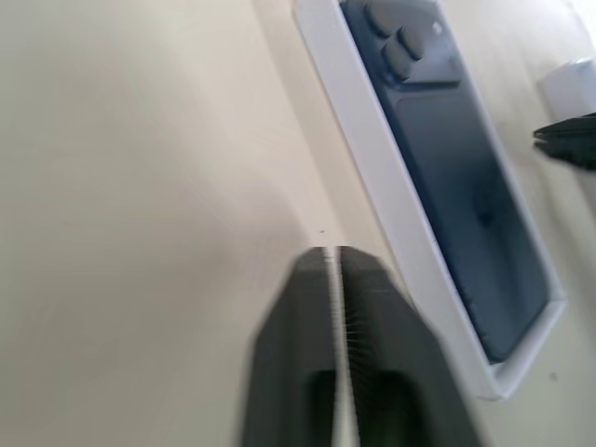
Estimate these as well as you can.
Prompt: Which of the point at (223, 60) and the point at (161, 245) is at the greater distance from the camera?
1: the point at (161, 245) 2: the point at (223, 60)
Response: 2

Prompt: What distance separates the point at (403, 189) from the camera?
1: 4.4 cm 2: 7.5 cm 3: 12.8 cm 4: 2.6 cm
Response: 3

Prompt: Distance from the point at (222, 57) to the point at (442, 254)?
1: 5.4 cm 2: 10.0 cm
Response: 2

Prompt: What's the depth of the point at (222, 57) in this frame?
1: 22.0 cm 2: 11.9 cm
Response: 2

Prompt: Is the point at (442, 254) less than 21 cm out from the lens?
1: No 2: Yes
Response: 2

